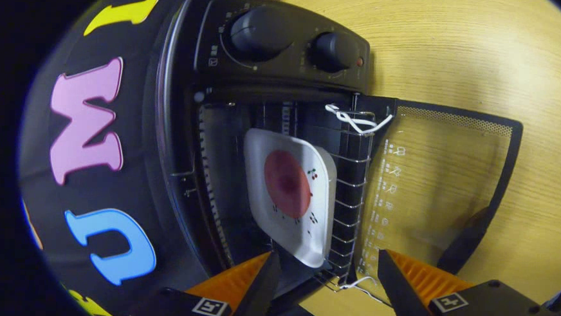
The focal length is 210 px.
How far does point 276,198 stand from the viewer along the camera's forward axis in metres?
0.24

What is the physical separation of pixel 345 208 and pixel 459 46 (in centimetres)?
22.7

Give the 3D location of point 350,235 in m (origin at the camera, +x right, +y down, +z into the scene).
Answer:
(0.072, 0.096, 0.204)

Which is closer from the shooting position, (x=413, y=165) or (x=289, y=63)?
(x=289, y=63)

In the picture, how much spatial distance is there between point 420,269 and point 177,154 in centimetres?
16.6

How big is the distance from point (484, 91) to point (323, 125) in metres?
0.17

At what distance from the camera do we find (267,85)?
13.4cm

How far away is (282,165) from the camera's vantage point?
0.21m

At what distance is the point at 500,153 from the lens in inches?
4.26

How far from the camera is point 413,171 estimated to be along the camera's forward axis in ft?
0.60

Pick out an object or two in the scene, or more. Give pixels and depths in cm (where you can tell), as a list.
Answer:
- toaster oven (272, 46): 10.8 cm
- wooden table (491, 46)
- white string (343, 115)
- white square plate (288, 197): 21.7 cm
- wire rack (352, 200)

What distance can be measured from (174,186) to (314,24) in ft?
0.53

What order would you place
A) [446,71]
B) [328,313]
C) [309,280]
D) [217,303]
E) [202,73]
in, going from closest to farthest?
[217,303] < [202,73] < [446,71] < [309,280] < [328,313]

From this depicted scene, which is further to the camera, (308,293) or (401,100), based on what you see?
(308,293)

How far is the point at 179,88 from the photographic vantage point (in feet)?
0.34

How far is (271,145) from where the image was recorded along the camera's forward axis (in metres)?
0.22

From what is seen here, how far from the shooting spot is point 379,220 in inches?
8.87

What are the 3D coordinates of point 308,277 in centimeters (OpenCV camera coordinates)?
(2.9, 18.4, 24.2)
